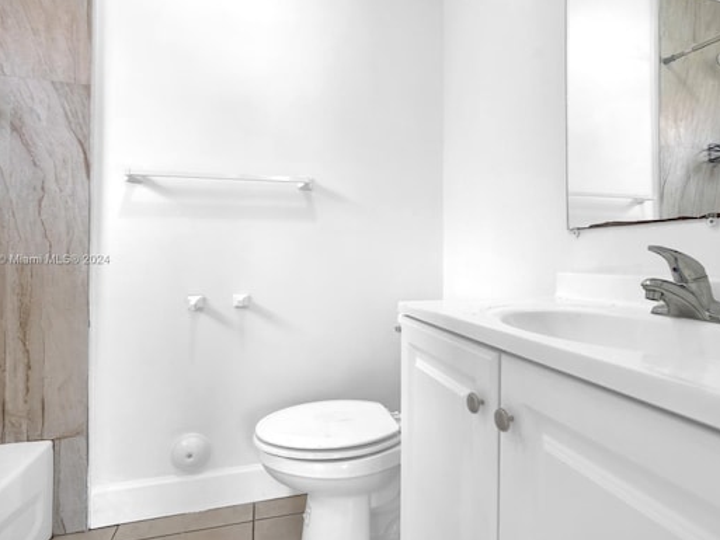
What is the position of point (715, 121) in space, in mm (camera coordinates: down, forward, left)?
(-277, 715, -661)

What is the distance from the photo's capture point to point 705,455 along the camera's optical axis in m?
0.31

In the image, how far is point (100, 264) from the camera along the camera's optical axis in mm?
1431

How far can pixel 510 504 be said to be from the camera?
561 millimetres

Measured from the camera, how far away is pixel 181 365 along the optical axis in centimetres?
149

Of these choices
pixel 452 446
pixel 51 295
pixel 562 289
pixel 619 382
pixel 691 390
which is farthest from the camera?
pixel 51 295

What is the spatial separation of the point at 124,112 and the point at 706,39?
164 cm

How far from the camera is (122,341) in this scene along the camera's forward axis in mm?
1448

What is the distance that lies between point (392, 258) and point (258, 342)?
621mm

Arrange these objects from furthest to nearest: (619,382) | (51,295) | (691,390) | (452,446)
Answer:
(51,295)
(452,446)
(619,382)
(691,390)

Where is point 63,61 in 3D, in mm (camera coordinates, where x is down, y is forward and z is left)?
(-694, 1371, 976)

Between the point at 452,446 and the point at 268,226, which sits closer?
the point at 452,446

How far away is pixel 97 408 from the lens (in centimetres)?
144

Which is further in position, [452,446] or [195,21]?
[195,21]

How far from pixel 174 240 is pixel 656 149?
146 cm

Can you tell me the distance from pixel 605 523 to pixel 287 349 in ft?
4.23

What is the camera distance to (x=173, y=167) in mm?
1478

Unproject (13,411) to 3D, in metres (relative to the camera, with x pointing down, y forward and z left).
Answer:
(0.46, 1.37, 1.11)

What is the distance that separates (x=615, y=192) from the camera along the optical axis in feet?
3.06

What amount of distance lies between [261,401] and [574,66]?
1.49 meters

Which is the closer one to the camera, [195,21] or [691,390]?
[691,390]

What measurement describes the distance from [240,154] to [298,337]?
2.39 feet

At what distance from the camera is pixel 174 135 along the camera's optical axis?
147cm
